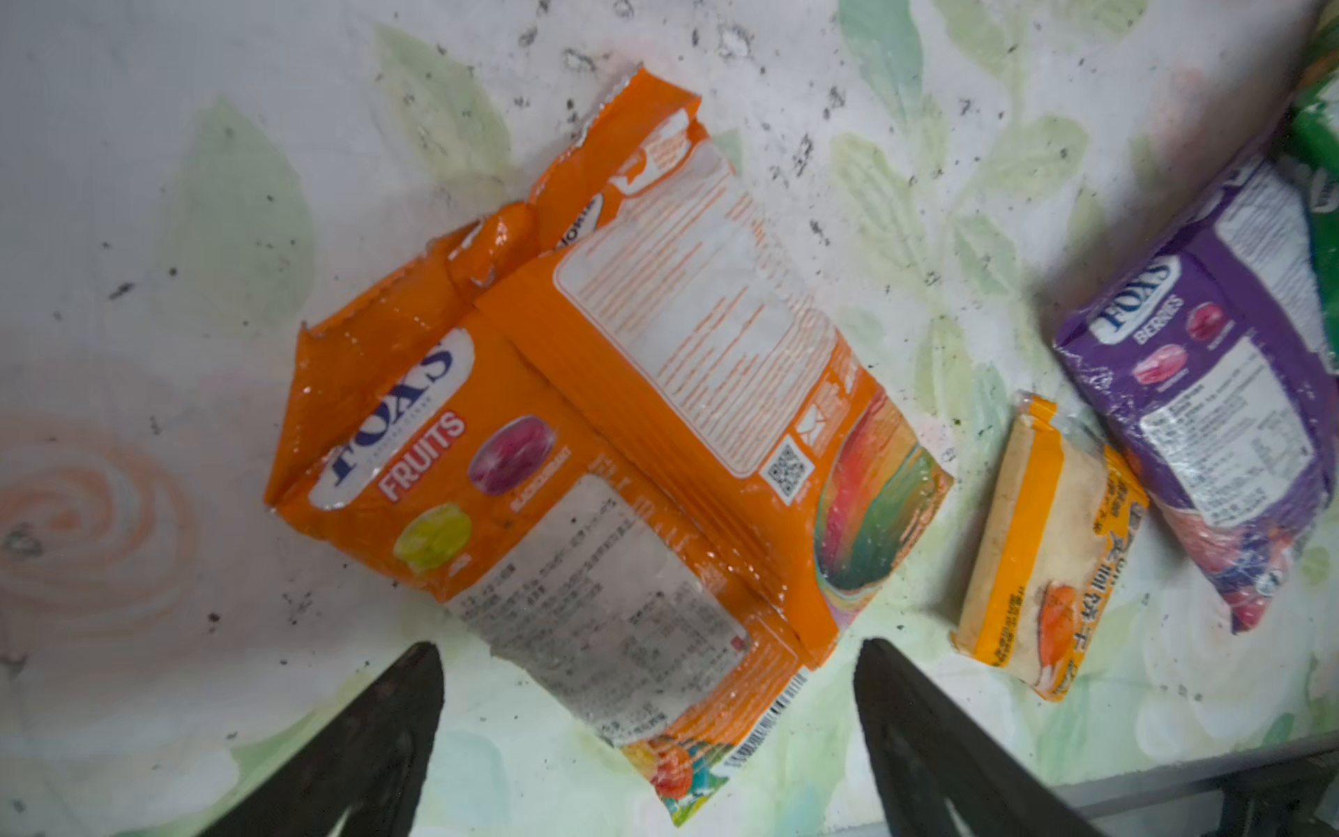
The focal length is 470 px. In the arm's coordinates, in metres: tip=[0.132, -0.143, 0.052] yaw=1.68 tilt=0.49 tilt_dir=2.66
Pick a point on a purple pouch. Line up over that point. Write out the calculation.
Purple pouch: pixel (1188, 353)
Where the gripper would land: (644, 646)
Error right in the image ≈ 0.215 m
Error up in the image ≈ 0.062 m
Image right, in the arm's axes = (cos(yaw), sin(yaw)) = (cos(1.68), sin(1.68)) = (-0.109, 0.994)
Image up, in the arm's axes = (-sin(yaw), cos(yaw)) = (-0.994, -0.109)
Move = error right × image right + error up × image up = 0.215 × (-0.109, 0.994) + 0.062 × (-0.994, -0.109) = (-0.085, 0.207) m
Goal = tip + move = (0.132, -0.143) + (-0.085, 0.207) = (0.047, 0.064) m
Length of the move = √((-0.085)² + 0.207²) = 0.224 m
Lined up before the move (within 0.02 m)? 0.224 ≥ 0.02, so no
